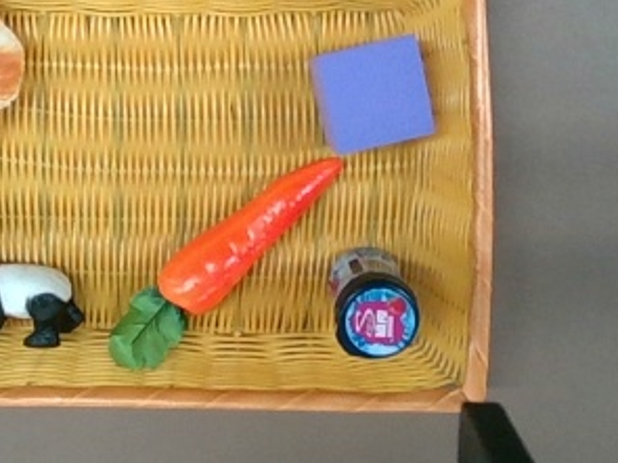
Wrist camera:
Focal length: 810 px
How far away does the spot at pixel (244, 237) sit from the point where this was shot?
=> about 52.0cm
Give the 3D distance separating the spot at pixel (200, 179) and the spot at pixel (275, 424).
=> about 17.9cm
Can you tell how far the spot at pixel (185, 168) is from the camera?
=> about 53.9cm
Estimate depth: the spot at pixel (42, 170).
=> about 53.2cm
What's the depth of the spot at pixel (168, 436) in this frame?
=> about 57.7cm
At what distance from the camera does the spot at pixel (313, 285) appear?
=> about 55.5cm
